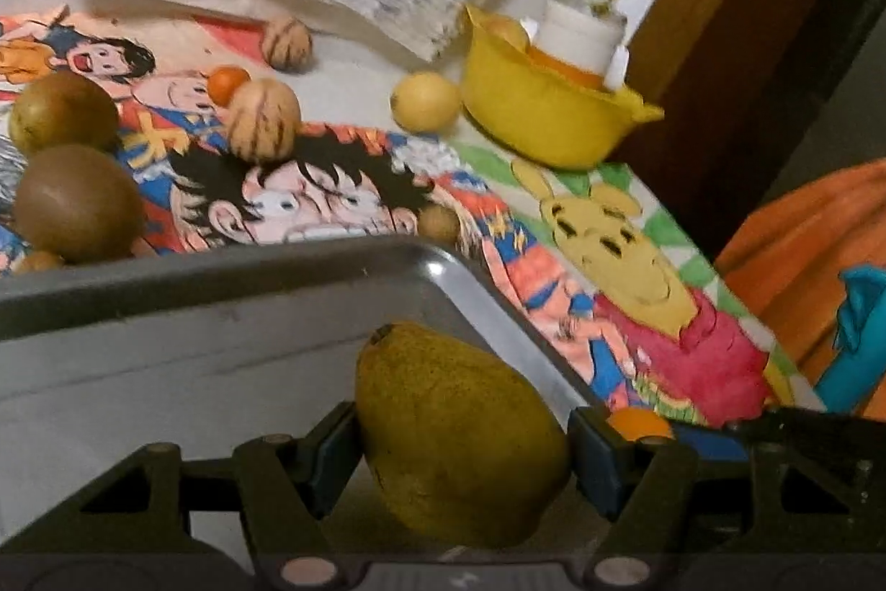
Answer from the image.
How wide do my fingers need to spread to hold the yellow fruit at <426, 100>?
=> 0.061 metres
